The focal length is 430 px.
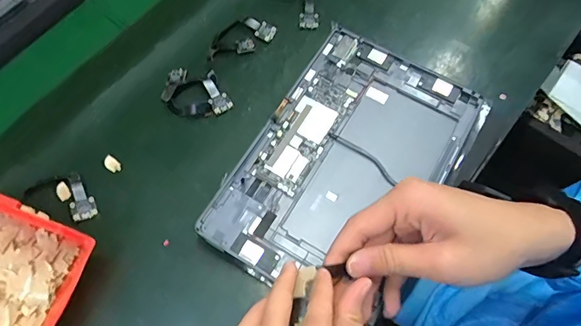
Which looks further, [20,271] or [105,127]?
[105,127]

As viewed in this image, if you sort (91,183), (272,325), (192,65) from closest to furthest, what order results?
(272,325) < (91,183) < (192,65)

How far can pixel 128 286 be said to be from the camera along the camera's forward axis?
38.3 cm

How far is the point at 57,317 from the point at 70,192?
11.3 cm

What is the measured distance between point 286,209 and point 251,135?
91 mm

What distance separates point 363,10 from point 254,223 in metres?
0.28

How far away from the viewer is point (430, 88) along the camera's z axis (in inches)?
16.81

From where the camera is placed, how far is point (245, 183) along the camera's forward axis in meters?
0.39

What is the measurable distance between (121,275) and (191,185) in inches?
3.99

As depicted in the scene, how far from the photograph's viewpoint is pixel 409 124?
41.6 cm

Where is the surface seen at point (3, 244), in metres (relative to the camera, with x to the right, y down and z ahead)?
(-0.253, 0.072, 0.381)

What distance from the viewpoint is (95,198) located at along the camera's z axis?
40.9 centimetres

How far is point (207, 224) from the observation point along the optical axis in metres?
0.37

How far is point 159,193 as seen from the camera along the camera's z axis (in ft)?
1.35

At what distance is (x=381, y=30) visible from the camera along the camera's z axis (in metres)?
0.49

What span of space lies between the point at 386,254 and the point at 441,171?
0.14 meters

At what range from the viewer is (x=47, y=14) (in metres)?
0.49

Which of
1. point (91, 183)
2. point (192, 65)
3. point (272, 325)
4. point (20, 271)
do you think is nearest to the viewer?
point (272, 325)

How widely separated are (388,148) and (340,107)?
0.201 feet

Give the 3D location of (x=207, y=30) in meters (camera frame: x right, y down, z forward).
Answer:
(-0.093, -0.148, 0.485)

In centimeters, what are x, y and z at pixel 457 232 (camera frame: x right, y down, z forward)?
(10.5, 4.4, 27.0)
